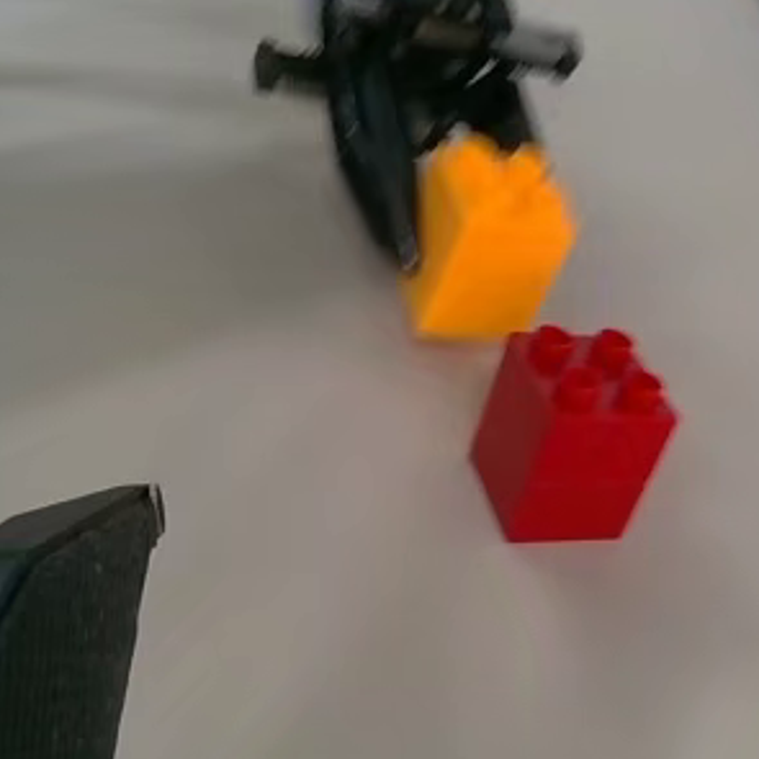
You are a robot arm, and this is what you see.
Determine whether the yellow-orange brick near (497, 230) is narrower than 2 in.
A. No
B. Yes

B

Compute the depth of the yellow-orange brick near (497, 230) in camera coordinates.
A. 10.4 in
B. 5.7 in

A

